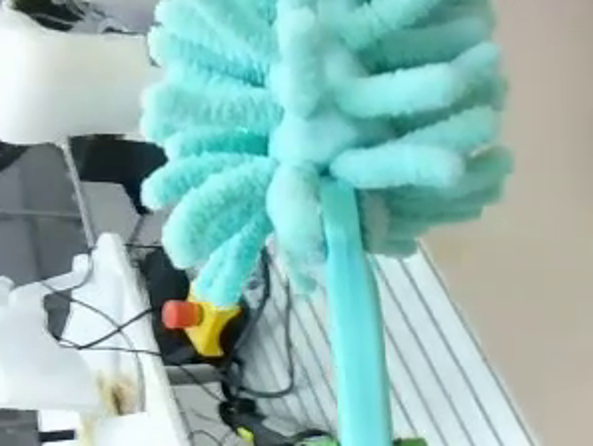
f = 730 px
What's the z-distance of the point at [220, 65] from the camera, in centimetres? 15.5
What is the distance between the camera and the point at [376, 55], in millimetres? 147
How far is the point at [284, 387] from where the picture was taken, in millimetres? 842
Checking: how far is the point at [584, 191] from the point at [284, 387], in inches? 21.2
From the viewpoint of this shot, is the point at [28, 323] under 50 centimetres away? no
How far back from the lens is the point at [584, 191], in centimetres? 37.9
